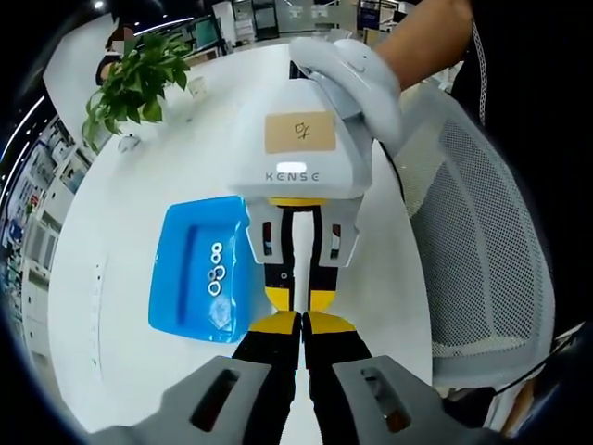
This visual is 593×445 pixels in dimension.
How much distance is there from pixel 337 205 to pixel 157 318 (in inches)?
9.33

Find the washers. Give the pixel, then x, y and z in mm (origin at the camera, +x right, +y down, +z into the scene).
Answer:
(216, 272), at (-111, 64, 236)

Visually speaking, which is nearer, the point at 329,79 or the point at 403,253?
the point at 329,79

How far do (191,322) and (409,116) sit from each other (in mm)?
466

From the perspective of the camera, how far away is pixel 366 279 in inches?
8.76

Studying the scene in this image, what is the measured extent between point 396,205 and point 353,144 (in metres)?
0.235

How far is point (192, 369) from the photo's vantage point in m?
0.171

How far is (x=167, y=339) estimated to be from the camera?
190 millimetres

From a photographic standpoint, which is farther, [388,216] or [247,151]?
[388,216]

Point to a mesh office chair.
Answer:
(482, 250)

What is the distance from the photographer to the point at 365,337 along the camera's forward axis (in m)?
0.189

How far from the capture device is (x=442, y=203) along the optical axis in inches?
9.75

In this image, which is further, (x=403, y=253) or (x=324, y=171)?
(x=403, y=253)

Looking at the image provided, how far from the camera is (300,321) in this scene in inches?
4.48

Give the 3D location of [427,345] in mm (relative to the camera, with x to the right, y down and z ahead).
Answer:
(158, 151, 171)

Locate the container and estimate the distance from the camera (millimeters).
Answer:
[190,278], 232 millimeters

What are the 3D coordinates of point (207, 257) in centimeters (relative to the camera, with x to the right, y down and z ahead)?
(-13.0, 4.6, 24.7)

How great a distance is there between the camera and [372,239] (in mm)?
247

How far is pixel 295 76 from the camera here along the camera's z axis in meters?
0.088

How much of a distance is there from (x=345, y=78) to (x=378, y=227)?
224 mm
